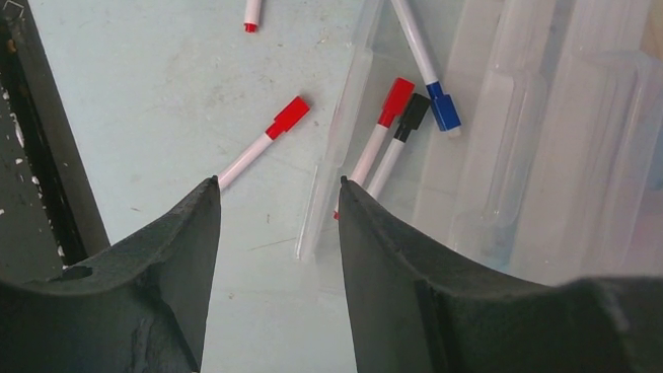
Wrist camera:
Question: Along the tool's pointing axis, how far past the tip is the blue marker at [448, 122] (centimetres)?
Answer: Estimated 10.9 cm.

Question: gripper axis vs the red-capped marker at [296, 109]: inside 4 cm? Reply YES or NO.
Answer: NO

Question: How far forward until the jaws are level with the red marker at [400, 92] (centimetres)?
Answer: 12.5 cm in the pointing direction.

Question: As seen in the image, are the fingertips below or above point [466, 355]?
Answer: The fingertips appear above point [466, 355] in the image.

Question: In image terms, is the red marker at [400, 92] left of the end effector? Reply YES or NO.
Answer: NO

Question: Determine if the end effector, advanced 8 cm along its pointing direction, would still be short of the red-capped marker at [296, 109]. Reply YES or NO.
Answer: YES

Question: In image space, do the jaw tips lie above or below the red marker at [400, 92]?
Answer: The jaw tips appear below the red marker at [400, 92] in the picture.

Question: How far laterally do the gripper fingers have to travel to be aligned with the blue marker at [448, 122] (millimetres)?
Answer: 112 mm right, approximately.

